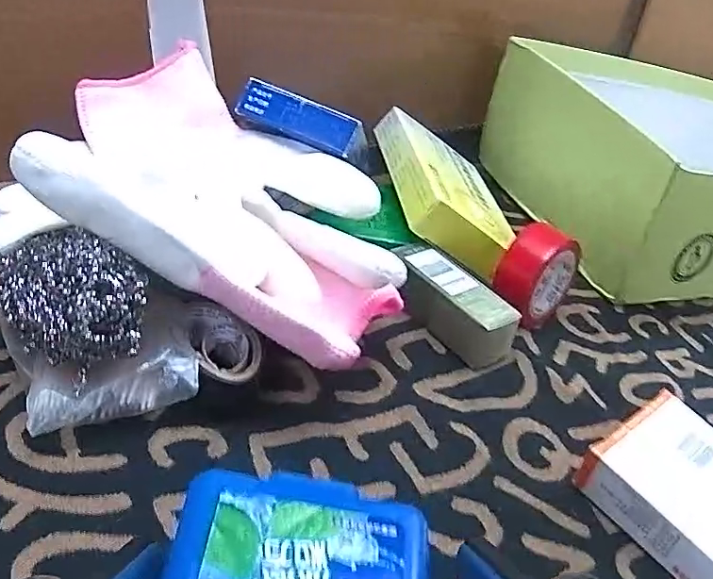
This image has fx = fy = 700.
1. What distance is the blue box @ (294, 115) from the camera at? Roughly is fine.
29 cm
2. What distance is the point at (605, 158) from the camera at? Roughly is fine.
34 cm
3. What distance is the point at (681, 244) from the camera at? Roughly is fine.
33 cm
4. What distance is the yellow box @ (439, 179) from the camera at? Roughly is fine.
32 cm
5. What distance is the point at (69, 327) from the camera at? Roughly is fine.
19 cm
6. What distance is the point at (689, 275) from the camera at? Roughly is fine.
35 cm
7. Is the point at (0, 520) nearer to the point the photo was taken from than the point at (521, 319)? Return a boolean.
True
